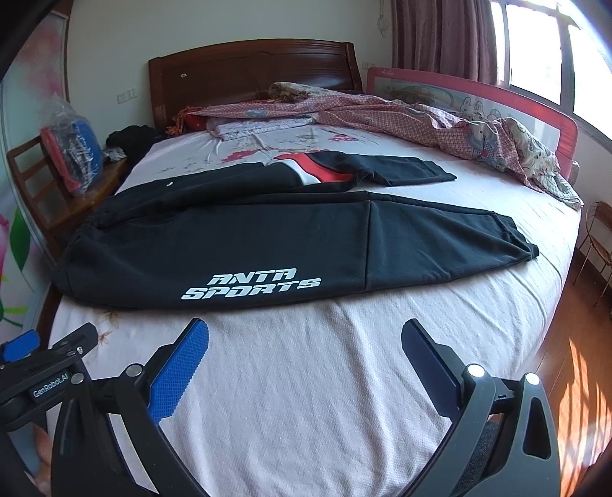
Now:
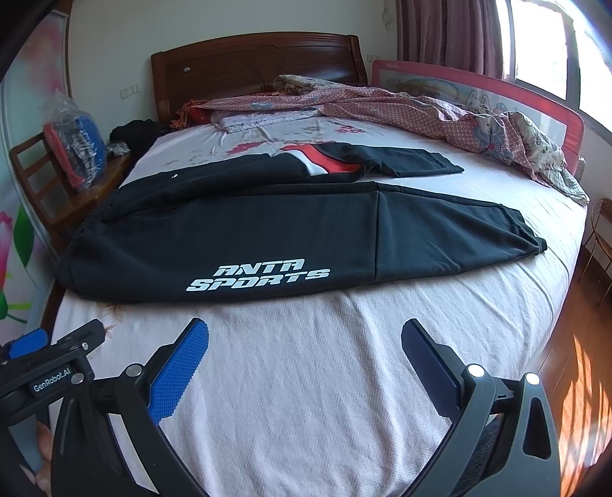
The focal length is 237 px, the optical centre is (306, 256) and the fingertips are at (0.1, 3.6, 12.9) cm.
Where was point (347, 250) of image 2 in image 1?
[338, 260]
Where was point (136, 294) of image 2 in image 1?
[131, 301]
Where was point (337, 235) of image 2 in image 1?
[329, 245]
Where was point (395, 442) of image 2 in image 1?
[385, 447]
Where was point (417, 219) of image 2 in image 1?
[409, 228]
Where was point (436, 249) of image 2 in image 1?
[427, 258]
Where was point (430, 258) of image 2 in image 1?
[420, 267]
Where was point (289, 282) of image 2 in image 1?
[281, 291]
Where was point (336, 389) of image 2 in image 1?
[327, 395]
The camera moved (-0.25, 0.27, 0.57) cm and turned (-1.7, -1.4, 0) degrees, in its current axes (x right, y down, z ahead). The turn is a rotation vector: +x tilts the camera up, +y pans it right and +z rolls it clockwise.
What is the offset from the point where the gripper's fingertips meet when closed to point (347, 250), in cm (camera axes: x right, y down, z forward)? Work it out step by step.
Same point in image 1: (338, 260)
Lens distortion: small
Corrected for the turn = (338, 260) rotated by (1.7, 1.4, 0) degrees = (344, 253)
Shift in x = 344 - 347 = -3 px, too small to triangulate
Depth ≈ 25.4 cm
Right of the camera = (x - centre x) × depth / focal length = (347 - 306) × 25.4 / 237 = 4.4 cm
Down from the camera = (y - centre y) × depth / focal length = (250 - 256) × 25.4 / 237 = -0.6 cm
Offset = (right, down, depth) - fingertips = (4.4, -0.6, 25.4) - (0.1, 3.6, 12.9) = (4.3, -4.2, 12.5) cm
Between the fingers? no
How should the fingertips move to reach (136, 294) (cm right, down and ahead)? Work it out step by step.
Same point in image 1: (131, 301)
Lens distortion: too large to triangulate
Depth ≈ 20.6 cm
Right of the camera ≈ -18.5 cm
Down from the camera ≈ 4.1 cm
Offset = (right, down, depth) - fingertips = (-18.5, 4.1, 20.6) - (0.1, 3.6, 12.9) = (-18.6, 0.5, 7.7) cm
Between the fingers? no
